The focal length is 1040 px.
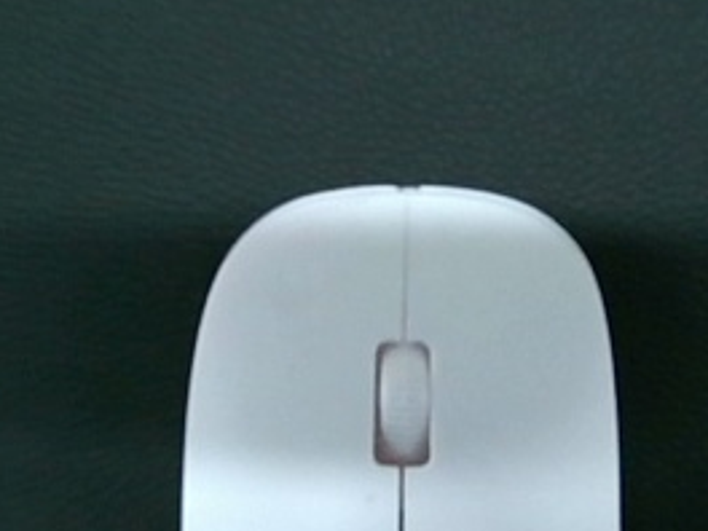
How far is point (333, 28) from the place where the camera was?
0.15m

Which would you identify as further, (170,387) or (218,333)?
(170,387)

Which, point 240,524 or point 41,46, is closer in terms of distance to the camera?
point 240,524

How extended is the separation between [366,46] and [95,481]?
77 mm

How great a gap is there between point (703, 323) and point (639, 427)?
18 millimetres

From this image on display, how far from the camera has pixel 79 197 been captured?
6.20 inches

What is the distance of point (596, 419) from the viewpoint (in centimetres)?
13.3

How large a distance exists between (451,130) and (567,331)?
0.114 feet

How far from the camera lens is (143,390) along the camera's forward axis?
160 millimetres

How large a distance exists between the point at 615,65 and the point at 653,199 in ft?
0.07

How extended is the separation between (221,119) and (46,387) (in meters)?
0.05

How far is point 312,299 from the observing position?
135 mm

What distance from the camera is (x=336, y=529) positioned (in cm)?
13.4

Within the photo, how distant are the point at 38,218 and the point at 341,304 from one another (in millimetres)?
52

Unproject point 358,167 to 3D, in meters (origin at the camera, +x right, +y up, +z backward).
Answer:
(0.001, 0.014, -0.151)

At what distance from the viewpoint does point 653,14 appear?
0.469ft

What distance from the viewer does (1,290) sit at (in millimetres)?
161

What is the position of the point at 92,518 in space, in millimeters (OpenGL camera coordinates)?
(-39, -38, -164)

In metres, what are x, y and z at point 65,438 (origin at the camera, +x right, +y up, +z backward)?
(-0.043, -0.026, -0.163)

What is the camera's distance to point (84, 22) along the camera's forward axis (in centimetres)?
15.4
